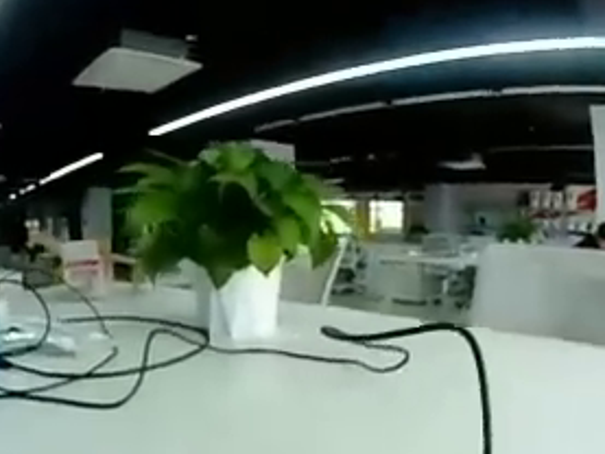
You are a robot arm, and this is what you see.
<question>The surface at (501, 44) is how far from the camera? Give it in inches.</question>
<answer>131.6</answer>
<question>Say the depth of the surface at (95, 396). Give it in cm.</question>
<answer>43.6</answer>
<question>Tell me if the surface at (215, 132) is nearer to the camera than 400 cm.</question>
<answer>Nope</answer>
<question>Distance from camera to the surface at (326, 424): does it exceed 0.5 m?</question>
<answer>Nope</answer>
